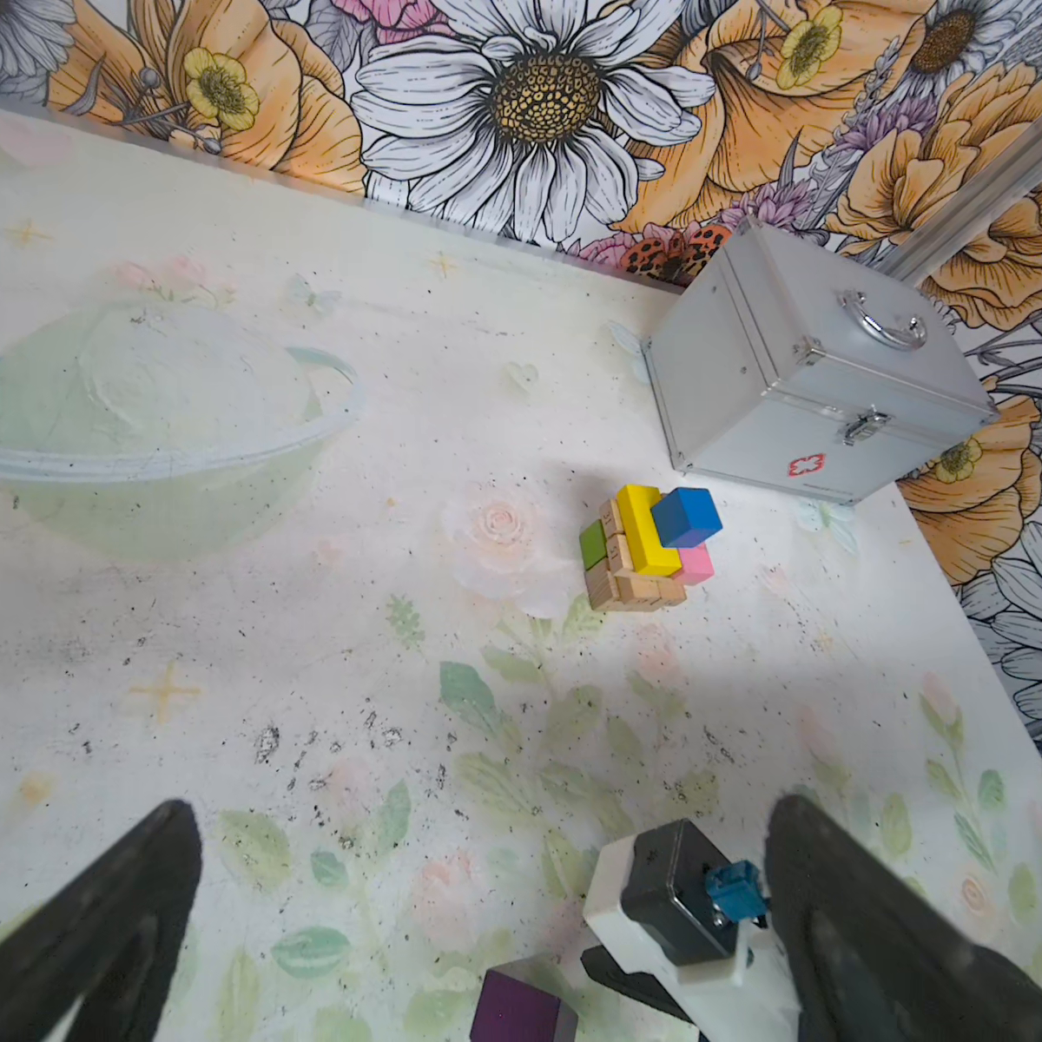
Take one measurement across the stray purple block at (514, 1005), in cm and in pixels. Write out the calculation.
Physical size ≈ 4.7 cm
Edges: (478, 1005), (568, 1005)
Size in pixels = 568 - 478 = 90 px
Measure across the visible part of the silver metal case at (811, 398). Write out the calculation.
Physical size ≈ 29.1 cm
Edges: (722, 248), (868, 493)
Size in pixels = sqrt((868 - 722)^2 + (493 - 248)^2) = 285 px
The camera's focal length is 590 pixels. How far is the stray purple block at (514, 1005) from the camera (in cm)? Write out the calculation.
Distance from the camera = focal length * physical size / size in pixels = 590 * 4.7 / 90 = 30.8 cm
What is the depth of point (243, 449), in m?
0.398
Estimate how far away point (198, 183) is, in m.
0.499
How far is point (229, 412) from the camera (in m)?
0.407
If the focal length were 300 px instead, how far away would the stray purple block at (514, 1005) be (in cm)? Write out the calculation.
Distance from the camera = focal length * physical size / size in pixels = 300 * 4.7 / 90 = 15.7 cm
